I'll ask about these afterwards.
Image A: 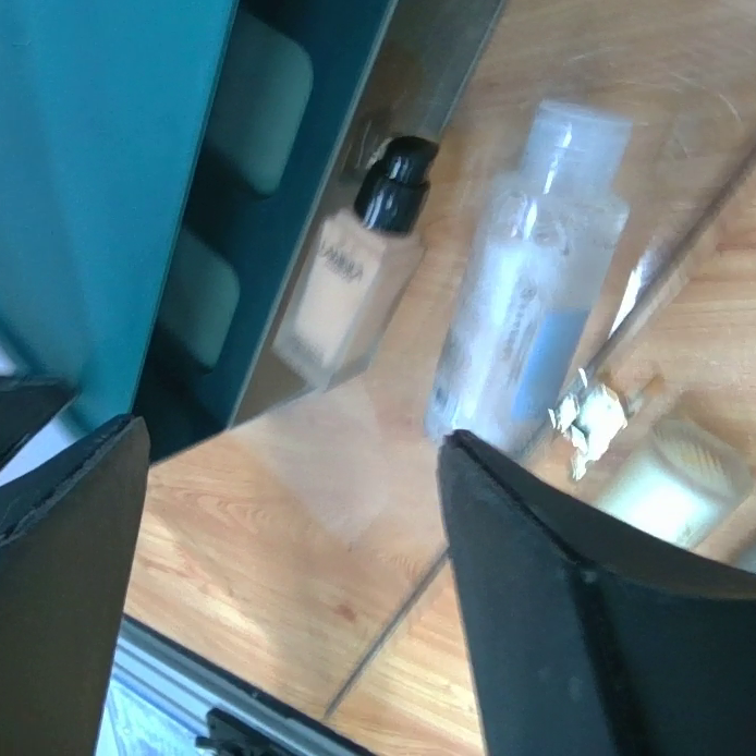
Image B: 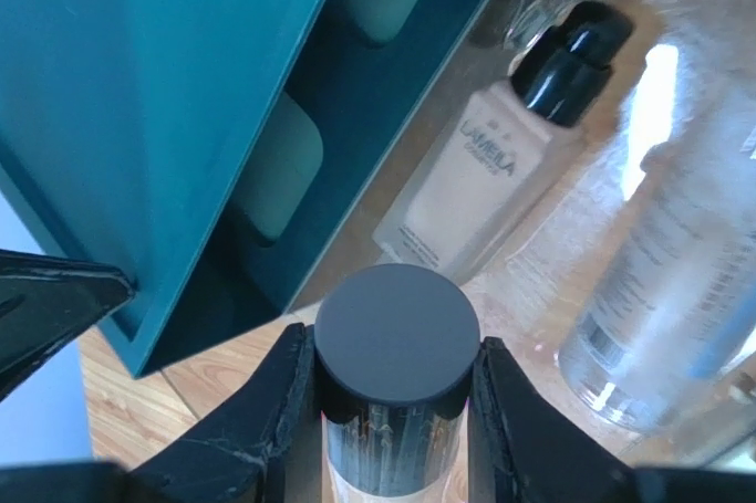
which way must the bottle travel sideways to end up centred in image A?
left
